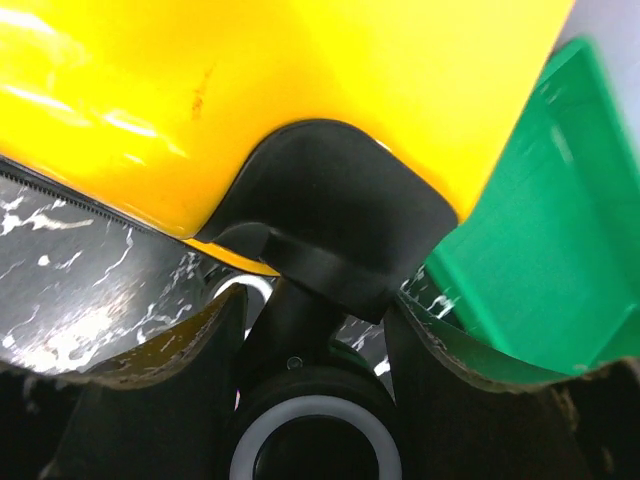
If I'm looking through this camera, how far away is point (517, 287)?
42.8 cm
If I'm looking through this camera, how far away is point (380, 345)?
36.9 cm
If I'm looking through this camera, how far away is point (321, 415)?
9.9 cm
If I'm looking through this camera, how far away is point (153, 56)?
7.2 cm
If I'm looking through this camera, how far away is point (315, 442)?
9.9 cm
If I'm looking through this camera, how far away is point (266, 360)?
11.6 cm
